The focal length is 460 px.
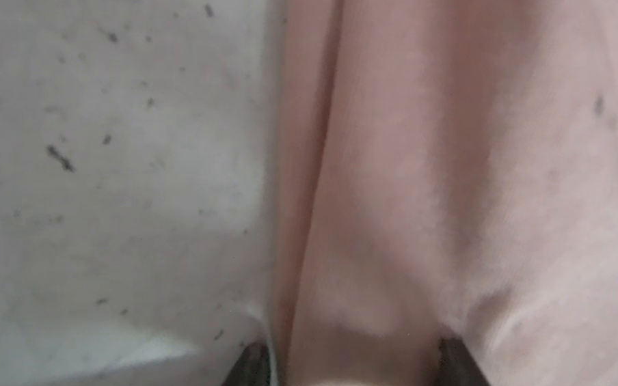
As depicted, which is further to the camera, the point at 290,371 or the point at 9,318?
the point at 290,371

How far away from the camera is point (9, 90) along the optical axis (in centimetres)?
6.9

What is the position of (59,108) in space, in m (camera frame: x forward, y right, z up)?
(0.071, -0.037, 0.012)

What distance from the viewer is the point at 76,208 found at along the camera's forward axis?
7.9 cm

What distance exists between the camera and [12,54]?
0.067 metres

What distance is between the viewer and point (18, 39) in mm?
66

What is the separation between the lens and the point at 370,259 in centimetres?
9.8

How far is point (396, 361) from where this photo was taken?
0.110 metres

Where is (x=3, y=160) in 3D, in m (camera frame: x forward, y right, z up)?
(0.072, -0.044, 0.005)

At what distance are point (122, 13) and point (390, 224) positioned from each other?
60 mm

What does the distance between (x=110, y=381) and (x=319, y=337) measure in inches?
1.54

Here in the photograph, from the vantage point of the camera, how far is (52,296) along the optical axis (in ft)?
0.276

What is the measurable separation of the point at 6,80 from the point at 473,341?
0.105 metres

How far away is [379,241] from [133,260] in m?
0.045

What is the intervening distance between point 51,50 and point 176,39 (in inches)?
0.66

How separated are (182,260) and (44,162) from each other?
0.028 m

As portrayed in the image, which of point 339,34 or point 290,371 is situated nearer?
point 339,34

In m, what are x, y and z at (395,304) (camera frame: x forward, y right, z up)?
(0.104, 0.019, -0.022)

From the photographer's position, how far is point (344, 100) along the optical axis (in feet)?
0.266

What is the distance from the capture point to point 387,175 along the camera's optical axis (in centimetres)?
9.0

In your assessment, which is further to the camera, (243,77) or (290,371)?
(290,371)
